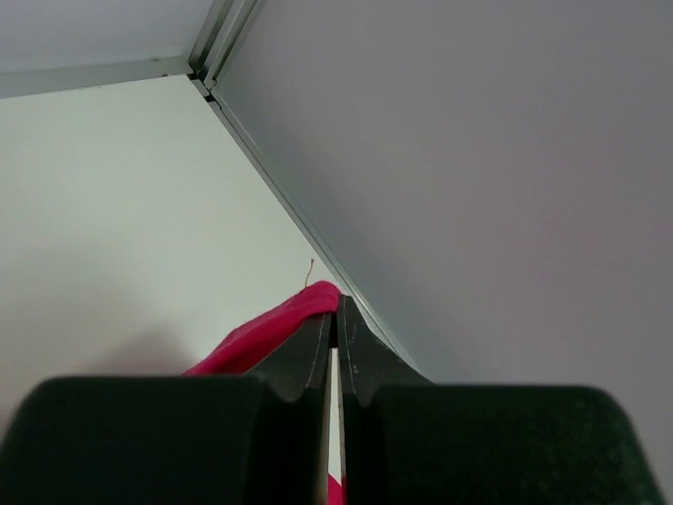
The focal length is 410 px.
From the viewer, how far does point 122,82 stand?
15.10 inches

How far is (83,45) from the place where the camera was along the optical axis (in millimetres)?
348

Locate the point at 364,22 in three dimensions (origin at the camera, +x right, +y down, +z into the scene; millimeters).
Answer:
(24, -210, 364)

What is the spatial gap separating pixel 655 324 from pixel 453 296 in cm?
17.3

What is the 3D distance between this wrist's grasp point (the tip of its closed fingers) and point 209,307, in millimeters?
207

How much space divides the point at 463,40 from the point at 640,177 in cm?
17.2

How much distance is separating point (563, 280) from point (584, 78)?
0.169 metres

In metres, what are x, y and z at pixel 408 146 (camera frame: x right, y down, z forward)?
(0.068, -0.107, 0.392)

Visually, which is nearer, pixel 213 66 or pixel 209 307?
pixel 209 307

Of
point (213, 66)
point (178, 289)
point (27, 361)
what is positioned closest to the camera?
point (27, 361)

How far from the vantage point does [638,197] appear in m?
0.309

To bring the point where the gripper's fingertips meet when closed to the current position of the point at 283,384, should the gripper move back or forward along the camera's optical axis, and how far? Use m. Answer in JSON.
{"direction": "back", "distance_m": 0.075}

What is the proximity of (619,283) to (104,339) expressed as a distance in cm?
40.2

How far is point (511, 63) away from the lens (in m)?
0.316

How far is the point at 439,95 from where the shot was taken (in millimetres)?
357

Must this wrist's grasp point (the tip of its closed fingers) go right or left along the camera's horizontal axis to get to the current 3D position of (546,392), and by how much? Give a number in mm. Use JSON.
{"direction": "right", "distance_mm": 18}

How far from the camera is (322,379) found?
7.9 cm

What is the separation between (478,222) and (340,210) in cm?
15.5

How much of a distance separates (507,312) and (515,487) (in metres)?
0.417

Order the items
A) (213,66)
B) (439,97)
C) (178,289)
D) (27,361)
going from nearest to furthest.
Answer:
(27,361)
(178,289)
(439,97)
(213,66)

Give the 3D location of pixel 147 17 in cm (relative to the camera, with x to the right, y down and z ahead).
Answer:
(-17.4, -22.1, 37.2)

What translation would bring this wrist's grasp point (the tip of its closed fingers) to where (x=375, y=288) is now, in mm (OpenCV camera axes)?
(46, 19, 336)

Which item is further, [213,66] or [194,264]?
[213,66]

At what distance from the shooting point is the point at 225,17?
41.7cm

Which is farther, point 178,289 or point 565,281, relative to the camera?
point 565,281

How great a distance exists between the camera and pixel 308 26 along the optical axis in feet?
1.293

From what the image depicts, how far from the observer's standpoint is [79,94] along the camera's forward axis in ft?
1.113
